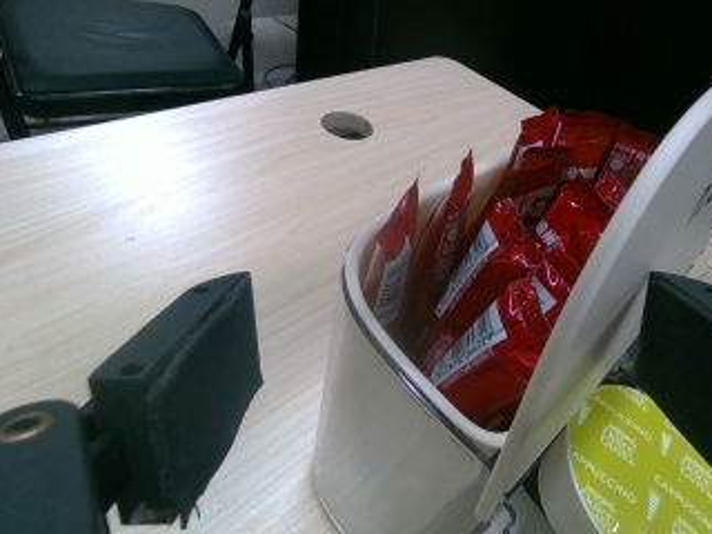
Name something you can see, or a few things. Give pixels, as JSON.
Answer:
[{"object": "lid", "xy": [686, 188]}]

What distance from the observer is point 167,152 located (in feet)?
1.25

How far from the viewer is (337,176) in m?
0.40

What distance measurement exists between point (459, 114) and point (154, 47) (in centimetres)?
73.9

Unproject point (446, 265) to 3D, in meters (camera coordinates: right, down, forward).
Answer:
(0.029, 0.000, 0.150)

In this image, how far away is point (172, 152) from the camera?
15.05 inches

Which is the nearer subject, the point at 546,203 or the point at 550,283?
the point at 550,283

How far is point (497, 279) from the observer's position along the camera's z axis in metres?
0.13

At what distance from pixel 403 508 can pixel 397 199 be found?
10.89 inches

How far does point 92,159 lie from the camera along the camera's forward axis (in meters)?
0.36

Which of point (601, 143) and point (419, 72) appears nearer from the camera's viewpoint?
point (601, 143)

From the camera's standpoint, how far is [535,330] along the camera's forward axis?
0.374 feet

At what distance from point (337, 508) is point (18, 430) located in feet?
0.54

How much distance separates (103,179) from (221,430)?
1.043ft

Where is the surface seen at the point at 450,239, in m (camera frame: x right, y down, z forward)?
(0.029, -0.008, 0.144)

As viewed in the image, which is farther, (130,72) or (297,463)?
(130,72)

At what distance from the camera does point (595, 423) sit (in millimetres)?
133

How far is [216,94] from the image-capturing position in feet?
3.25
